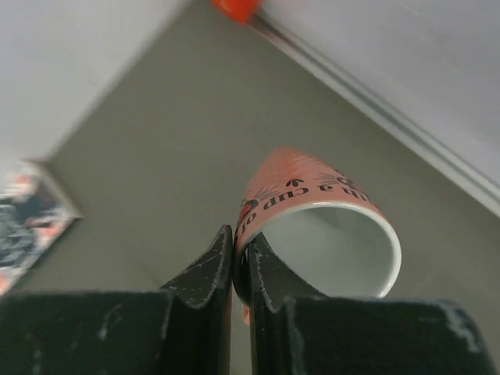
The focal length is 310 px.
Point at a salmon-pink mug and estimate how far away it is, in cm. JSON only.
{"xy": [320, 223], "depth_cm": 15.9}
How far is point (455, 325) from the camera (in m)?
0.03
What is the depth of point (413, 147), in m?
0.38
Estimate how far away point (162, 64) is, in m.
0.47
